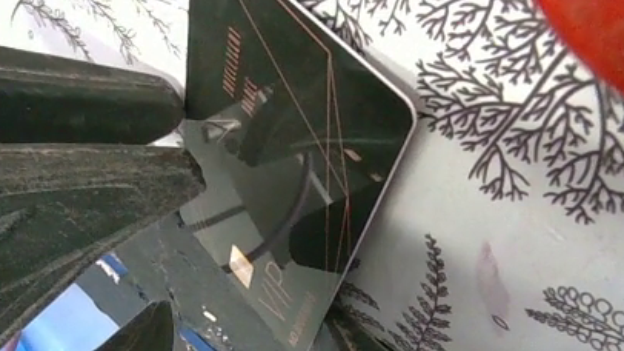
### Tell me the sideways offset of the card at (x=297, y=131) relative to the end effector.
right by 0.011 m

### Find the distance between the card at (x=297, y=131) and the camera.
0.111 m

